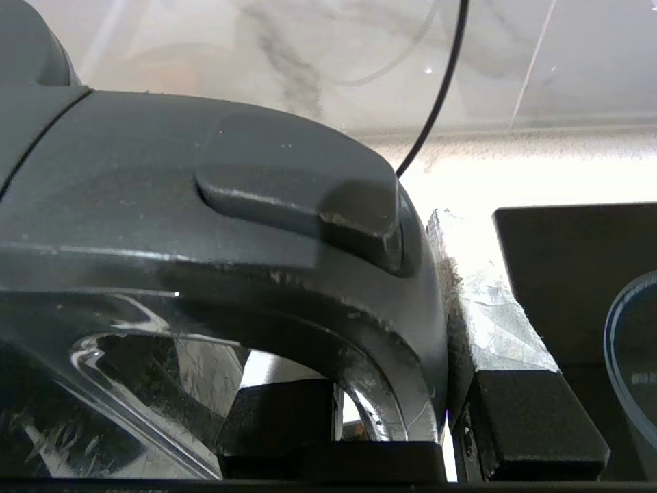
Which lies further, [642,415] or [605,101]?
[605,101]

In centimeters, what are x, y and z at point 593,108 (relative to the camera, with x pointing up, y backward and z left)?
(13.8, -43.2, -26.5)

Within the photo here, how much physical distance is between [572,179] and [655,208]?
84 millimetres

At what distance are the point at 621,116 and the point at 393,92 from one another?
0.241 metres

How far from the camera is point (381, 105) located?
0.427 m

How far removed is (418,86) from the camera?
409 millimetres

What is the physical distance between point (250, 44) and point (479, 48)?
0.195 metres

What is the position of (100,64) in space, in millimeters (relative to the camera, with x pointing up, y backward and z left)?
(155, -385, 194)

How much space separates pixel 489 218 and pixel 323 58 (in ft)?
0.734

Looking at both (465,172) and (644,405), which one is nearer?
(644,405)

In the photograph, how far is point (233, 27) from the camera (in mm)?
361

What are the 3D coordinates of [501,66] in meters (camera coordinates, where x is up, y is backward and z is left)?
(0.161, -0.392, -0.155)

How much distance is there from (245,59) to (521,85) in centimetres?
25.3

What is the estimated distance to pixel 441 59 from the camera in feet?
1.268

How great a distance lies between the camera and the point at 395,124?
17.63 inches

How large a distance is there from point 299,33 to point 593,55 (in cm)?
25.9

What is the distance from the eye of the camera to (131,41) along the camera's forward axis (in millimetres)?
370

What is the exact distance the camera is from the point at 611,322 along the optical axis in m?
0.374

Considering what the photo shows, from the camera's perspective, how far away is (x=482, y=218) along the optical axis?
1.464 feet

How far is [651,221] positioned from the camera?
430 mm
